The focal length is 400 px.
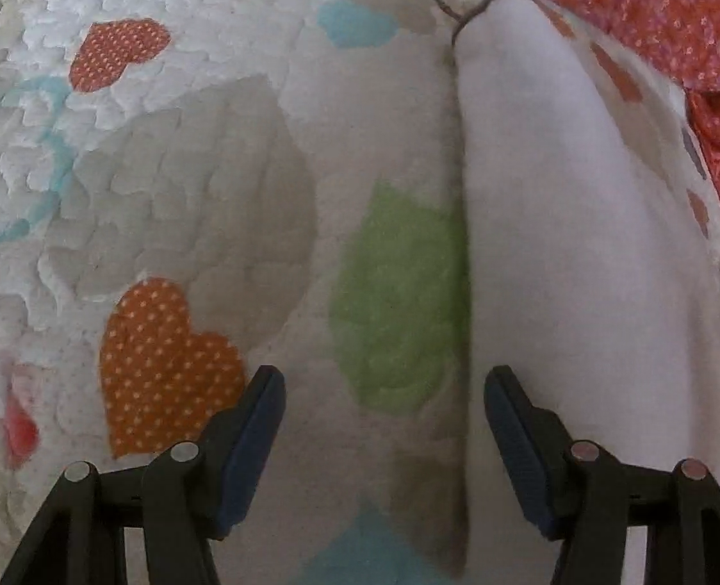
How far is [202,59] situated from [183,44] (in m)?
0.019

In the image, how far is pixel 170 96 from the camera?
14.7 centimetres

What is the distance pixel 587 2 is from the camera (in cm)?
35.3

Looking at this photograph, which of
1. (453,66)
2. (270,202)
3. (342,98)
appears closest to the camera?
(270,202)

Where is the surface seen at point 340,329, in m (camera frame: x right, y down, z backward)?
(-0.007, 0.013, -0.141)

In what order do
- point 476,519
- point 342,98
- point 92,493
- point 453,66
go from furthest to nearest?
point 453,66, point 342,98, point 476,519, point 92,493

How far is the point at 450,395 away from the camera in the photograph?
0.481 ft

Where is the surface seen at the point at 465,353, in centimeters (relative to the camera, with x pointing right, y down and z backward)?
(4.2, 2.5, -15.5)

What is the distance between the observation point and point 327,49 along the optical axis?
0.186 metres

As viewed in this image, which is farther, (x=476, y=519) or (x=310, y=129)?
(x=310, y=129)

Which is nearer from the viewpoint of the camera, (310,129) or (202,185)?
(202,185)

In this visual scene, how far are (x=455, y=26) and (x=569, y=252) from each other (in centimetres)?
21.3

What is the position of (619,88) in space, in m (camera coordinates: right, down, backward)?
(0.271, -0.212, -0.308)

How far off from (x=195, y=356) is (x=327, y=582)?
9.2 centimetres

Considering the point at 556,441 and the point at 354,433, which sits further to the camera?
the point at 354,433

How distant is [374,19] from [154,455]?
0.854 ft

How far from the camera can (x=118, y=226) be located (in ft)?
0.407

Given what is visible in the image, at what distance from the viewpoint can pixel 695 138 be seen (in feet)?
1.283

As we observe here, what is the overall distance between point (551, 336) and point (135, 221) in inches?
5.85

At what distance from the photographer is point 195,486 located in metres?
0.069

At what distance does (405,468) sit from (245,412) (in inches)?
2.67

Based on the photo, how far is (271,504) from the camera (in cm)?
11.3

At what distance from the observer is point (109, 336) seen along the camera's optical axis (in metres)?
0.115
